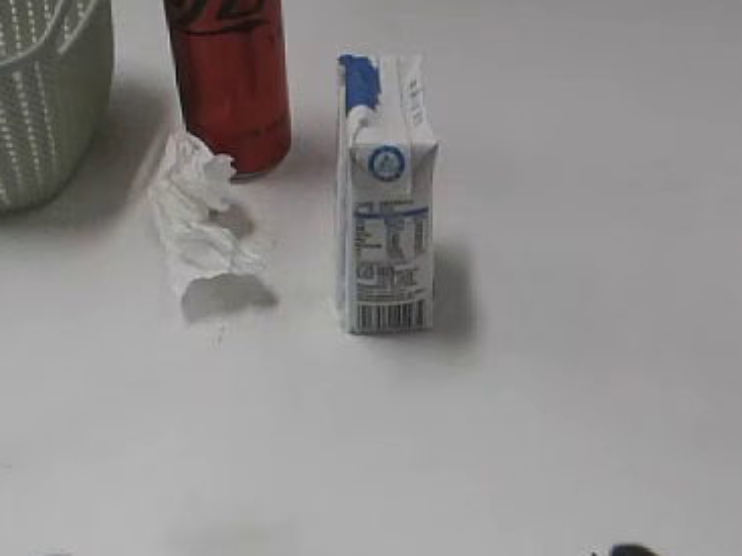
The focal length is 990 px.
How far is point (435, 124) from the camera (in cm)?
55.5
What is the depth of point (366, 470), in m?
0.413
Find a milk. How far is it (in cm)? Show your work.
Pixel: (385, 199)
Edge pixels: (383, 335), (389, 58)
Apparent span = √((389 − 383)² + (335 − 58)²) = 277 px
Physical span ≈ 11.9 cm
Depth = focal length × physical span / apparent span = 990 × 11.9 / 277 = 42.5 cm
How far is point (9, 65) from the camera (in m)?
0.425
